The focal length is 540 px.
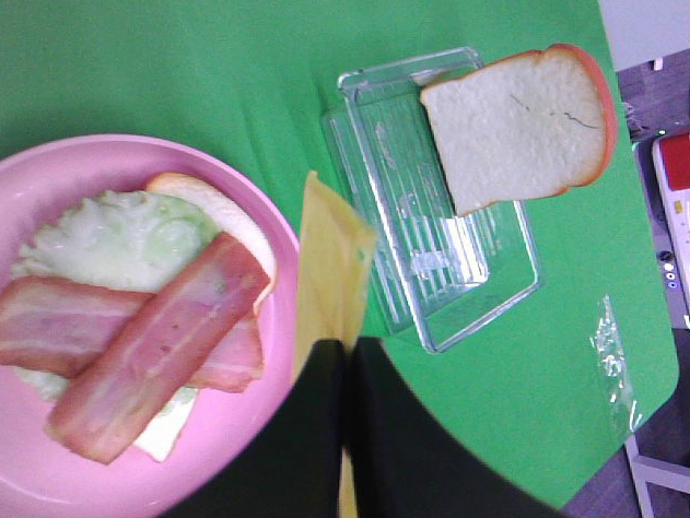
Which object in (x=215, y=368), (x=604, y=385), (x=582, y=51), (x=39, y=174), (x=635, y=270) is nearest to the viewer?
(x=39, y=174)

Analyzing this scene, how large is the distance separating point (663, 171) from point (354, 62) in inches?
53.95

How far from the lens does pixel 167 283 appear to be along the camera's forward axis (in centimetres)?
28.6

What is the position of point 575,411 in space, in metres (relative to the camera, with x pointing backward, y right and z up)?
(-0.536, 0.224, -0.148)

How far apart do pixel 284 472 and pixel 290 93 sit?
0.329 metres

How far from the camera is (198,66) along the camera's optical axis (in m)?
0.330

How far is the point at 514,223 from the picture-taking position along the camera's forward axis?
43.8cm

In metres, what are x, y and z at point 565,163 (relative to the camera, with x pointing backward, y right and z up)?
(-0.365, 0.149, 0.065)

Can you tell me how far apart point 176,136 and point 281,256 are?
9.5 centimetres

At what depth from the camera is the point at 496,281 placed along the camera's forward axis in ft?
1.506

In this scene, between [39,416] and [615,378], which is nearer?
[39,416]

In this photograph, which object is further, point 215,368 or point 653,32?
point 653,32

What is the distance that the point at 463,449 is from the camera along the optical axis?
0.077 m

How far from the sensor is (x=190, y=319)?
0.955ft

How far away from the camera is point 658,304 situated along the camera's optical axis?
0.635 m

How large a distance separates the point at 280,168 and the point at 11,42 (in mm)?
162

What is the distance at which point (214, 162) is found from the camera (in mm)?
299

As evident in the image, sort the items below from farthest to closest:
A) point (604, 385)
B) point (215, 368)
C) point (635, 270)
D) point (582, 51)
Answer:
point (635, 270) > point (604, 385) > point (582, 51) > point (215, 368)

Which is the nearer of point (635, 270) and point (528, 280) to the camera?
point (528, 280)

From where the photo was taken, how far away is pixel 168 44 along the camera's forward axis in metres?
0.321

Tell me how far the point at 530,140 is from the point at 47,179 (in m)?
0.301

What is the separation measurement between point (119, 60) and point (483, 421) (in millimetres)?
382

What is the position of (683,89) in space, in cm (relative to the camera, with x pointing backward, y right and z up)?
(-197.6, 124.4, 62.5)
